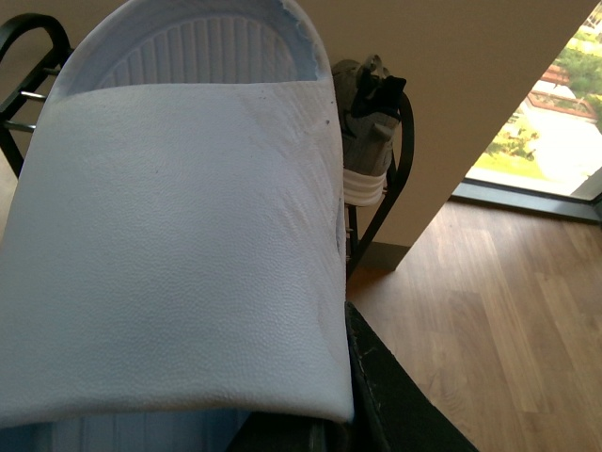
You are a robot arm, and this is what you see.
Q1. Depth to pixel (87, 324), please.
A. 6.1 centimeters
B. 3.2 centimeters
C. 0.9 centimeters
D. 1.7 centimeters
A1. A

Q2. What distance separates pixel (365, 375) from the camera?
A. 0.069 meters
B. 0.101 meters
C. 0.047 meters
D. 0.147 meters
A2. A

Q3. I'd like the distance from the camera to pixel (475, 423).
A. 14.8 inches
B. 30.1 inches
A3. B

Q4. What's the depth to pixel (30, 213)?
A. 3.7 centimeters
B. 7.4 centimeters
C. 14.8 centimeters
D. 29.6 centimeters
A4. B

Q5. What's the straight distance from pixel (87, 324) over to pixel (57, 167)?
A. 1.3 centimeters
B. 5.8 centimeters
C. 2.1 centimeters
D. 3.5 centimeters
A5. D

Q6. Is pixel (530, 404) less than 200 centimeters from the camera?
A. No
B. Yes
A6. B

